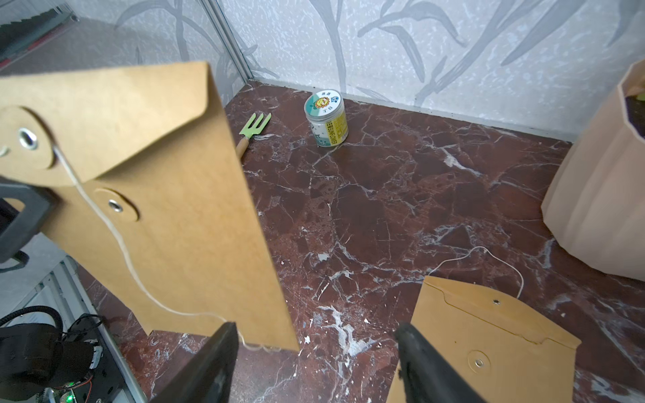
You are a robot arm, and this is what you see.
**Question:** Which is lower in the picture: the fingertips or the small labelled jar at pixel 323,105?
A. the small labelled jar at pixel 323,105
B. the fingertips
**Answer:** B

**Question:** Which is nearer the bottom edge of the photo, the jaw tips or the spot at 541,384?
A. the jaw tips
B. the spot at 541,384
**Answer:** B

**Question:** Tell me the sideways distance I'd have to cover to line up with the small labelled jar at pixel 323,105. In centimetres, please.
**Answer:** 1.4 centimetres to the right

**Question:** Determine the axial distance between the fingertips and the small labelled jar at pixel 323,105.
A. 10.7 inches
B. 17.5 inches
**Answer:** B

